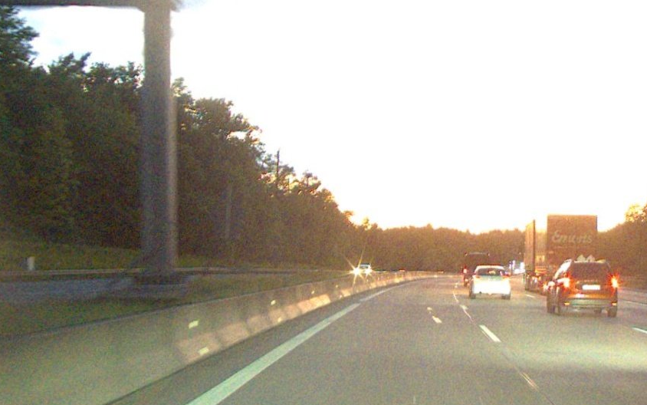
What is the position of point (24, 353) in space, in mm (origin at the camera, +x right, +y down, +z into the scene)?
(-2561, 1243, 10916)

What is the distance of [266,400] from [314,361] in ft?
16.0

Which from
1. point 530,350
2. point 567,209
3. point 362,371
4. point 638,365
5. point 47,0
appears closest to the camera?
point 362,371

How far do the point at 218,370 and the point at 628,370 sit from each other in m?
5.53

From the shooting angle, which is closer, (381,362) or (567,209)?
(381,362)

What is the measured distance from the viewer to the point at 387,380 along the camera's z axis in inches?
591

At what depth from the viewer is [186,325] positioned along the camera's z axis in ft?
60.8

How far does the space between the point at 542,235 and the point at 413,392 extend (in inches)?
2049

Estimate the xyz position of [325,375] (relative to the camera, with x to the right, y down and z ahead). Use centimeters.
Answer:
(3, 209, 1569)

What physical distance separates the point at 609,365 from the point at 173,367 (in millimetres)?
6108

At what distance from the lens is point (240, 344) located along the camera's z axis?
21.0m

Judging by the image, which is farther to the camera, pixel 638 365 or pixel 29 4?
pixel 29 4

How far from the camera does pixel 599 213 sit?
59646 mm

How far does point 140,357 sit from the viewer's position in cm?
1510

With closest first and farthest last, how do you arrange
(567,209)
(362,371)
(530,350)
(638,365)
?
(362,371) < (638,365) < (530,350) < (567,209)

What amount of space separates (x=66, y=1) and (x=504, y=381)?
12.8m

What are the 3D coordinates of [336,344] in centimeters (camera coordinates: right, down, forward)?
(22, 233, 2140)

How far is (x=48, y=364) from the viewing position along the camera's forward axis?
11547 mm

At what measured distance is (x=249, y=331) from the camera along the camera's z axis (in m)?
24.0

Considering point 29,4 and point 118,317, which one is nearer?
point 118,317

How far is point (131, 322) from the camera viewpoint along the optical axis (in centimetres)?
1512

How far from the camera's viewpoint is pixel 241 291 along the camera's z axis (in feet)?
80.4

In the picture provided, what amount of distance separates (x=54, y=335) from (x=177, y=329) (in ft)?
19.8
